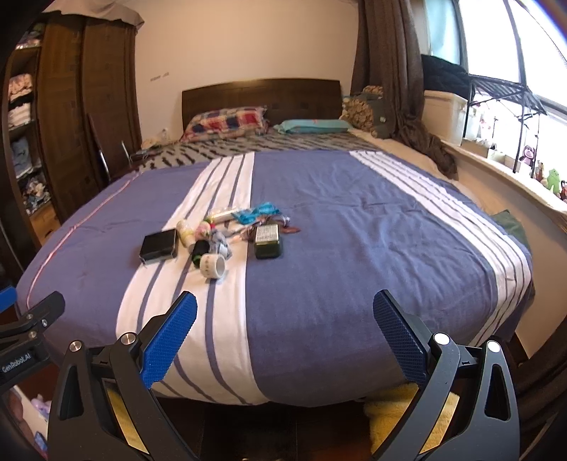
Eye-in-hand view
Q: Camera distance of the spot at <216, 380>, in millimeters?
A: 225 mm
Q: how about the spot at <293, 189>, is it farther than 1200 mm from the camera
(yes/no)
A: No
Q: Please report the distance between the lens and the spot at <174, 139>. Use millimeters.
A: 1811 mm
Q: Tell me how far into the scene the spot at <367, 162> sits, measured from the camera. Use millimeters.
A: 828 mm
Q: What's the distance to the spot at <194, 327> from the camera position, in millimeters?
A: 236 mm
